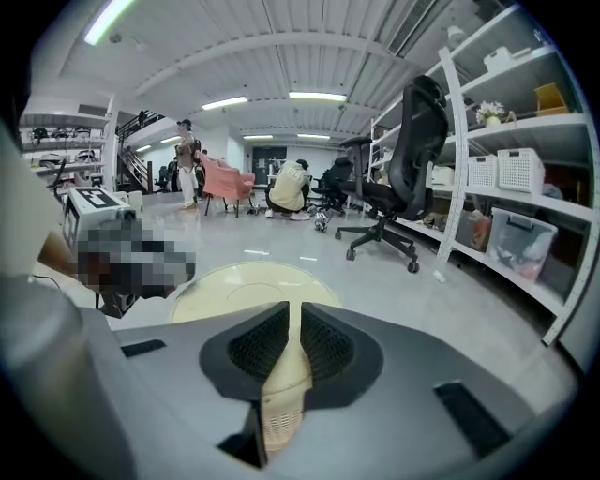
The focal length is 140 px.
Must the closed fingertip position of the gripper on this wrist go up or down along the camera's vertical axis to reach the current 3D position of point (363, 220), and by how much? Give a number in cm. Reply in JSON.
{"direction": "up", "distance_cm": 25.6}

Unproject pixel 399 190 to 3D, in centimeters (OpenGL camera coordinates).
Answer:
(51.5, 21.2, -60.3)

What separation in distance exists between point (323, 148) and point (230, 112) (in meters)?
3.877

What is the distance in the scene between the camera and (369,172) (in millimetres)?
2486

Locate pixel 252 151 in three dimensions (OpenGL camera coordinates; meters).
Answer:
(-1.944, 3.572, -5.553)

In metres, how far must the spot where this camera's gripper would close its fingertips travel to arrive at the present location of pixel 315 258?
0.729

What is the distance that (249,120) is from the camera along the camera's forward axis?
4186 millimetres

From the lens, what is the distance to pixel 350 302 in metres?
0.477

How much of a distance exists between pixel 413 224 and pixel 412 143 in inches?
41.36

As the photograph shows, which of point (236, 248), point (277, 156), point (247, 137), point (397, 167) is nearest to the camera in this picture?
point (397, 167)

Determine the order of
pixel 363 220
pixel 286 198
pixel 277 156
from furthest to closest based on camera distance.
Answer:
1. pixel 277 156
2. pixel 363 220
3. pixel 286 198

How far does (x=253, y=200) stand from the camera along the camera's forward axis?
2.383 metres

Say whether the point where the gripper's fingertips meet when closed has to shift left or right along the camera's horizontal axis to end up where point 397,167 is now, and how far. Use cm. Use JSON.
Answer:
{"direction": "right", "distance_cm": 51.7}

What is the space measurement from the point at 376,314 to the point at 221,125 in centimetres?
654.3

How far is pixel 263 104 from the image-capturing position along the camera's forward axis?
3.208 metres

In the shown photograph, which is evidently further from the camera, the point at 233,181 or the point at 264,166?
the point at 264,166

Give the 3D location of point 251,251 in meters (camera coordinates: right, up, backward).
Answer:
(-0.277, -0.115, -0.837)

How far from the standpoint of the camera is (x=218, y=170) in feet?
5.112

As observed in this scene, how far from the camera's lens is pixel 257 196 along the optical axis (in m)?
2.369

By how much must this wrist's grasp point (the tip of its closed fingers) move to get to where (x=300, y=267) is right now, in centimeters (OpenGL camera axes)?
(2.4, -12.4, -60.0)

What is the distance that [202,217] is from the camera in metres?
1.600

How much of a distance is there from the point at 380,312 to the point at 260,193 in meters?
2.368

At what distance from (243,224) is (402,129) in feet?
4.876

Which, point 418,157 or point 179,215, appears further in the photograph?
point 179,215

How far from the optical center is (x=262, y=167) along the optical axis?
18.858ft

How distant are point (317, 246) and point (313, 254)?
149 mm

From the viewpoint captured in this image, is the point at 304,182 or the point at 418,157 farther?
the point at 304,182
